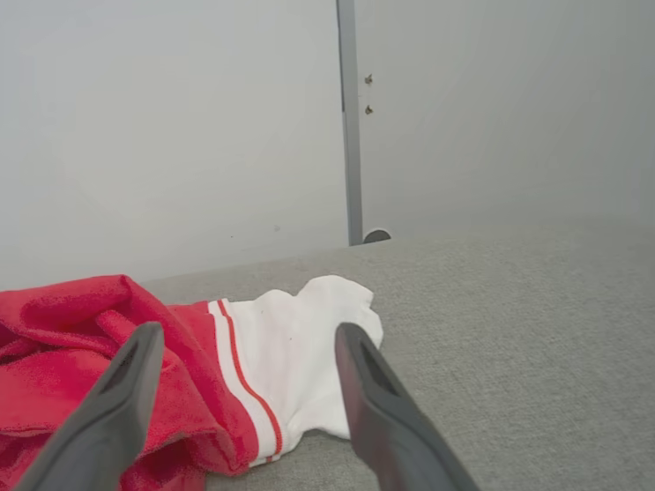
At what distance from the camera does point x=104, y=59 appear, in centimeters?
49.5cm
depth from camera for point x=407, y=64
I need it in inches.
24.9in
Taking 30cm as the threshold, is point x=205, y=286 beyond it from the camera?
yes
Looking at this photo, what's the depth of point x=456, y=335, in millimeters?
280mm
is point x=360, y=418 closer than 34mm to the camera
no
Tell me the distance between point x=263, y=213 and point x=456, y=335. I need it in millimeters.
374mm
